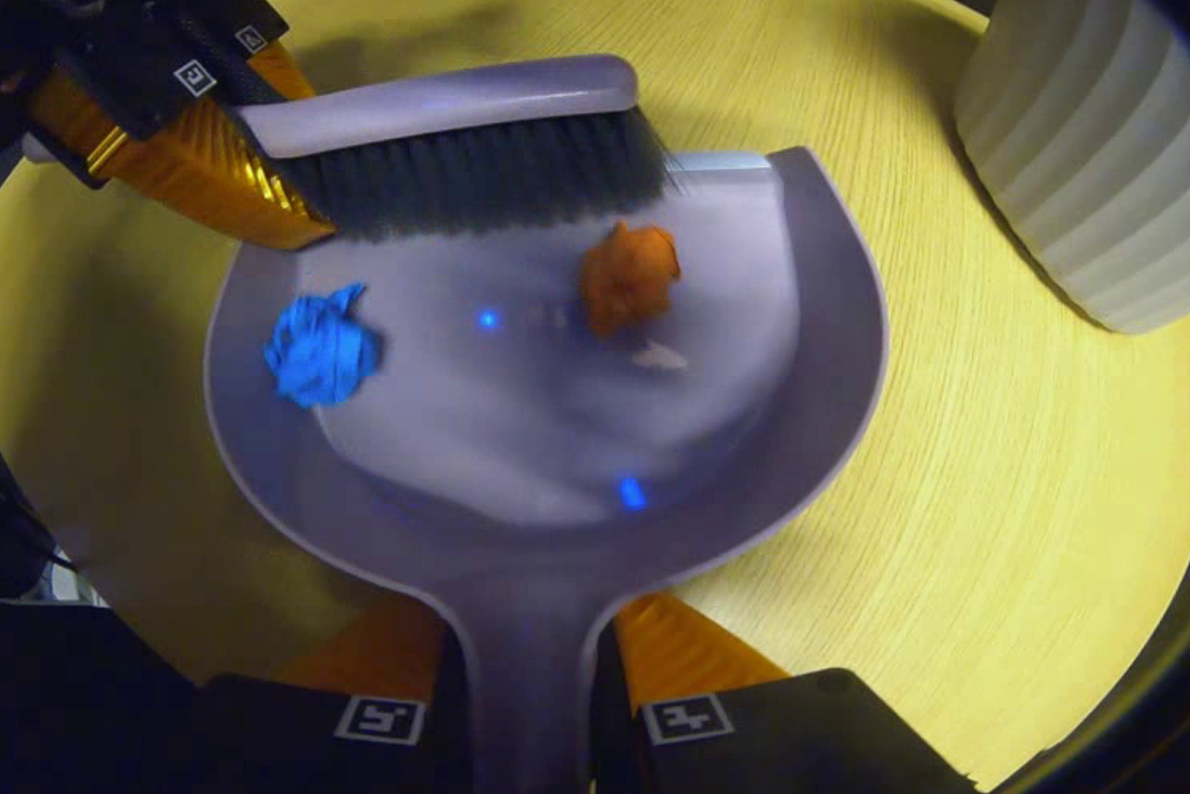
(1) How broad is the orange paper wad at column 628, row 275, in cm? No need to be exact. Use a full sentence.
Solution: The orange paper wad at column 628, row 275 is roughly 3 cm across.
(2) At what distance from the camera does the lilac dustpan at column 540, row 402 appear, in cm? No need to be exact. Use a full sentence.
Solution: From the lens, the lilac dustpan at column 540, row 402 is about 15 cm away.
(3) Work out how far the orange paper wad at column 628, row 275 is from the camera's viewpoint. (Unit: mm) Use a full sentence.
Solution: The z-distance from the camera to the orange paper wad at column 628, row 275 is 150 mm.
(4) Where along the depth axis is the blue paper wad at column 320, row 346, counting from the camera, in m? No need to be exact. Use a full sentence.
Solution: From the lens, the blue paper wad at column 320, row 346 is about 0.16 m away.
